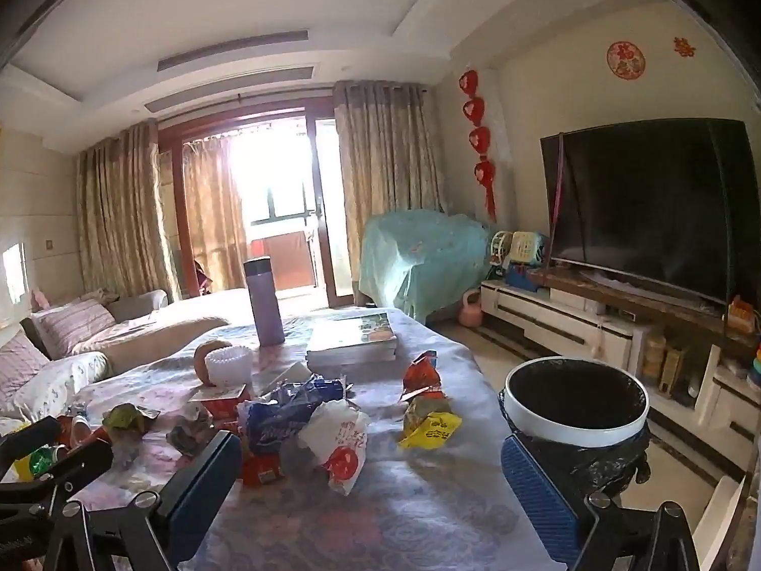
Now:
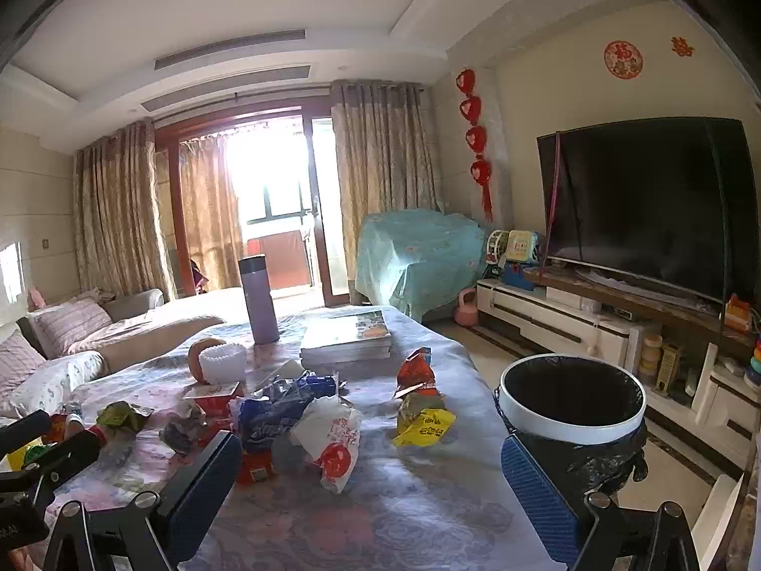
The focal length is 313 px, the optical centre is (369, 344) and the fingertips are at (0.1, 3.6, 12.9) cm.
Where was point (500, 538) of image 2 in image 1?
[505, 539]
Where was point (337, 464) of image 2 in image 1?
[345, 467]
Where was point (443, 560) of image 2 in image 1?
[450, 561]
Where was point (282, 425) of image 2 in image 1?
[290, 428]
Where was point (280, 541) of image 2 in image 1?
[289, 543]
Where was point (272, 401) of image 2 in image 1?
[281, 404]
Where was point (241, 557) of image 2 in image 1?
[250, 558]
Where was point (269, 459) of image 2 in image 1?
[277, 462]
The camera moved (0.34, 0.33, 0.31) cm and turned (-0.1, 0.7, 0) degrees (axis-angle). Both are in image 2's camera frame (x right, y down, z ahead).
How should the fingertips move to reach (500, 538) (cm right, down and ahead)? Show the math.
In image 1: (505, 539)
Lens distortion: too large to triangulate
Estimated depth ≈ 17.1 cm
Right of the camera ≈ 9.0 cm
Down from the camera ≈ 13.4 cm
From the fingertips = (right, down, depth) - fingertips = (9.0, 13.4, 17.1) - (0.1, 3.6, 12.9) = (8.9, 9.8, 4.2) cm
Is that point where the fingertips would close? no
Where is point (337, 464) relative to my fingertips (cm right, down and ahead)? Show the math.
In image 1: (345, 467)
Lens distortion: small
Without the rotation = (345, 467) rotated by (0.1, -0.7, 0) degrees = (341, 466)
Disparity in x = 341 - 337 = 4 px, too small to triangulate
Estimated depth ≈ 24.0 cm
Right of the camera ≈ -2.6 cm
Down from the camera ≈ 9.8 cm
From the fingertips = (right, down, depth) - fingertips = (-2.6, 9.8, 24.0) - (0.1, 3.6, 12.9) = (-2.7, 6.2, 11.1) cm
Is that point where the fingertips would close? no
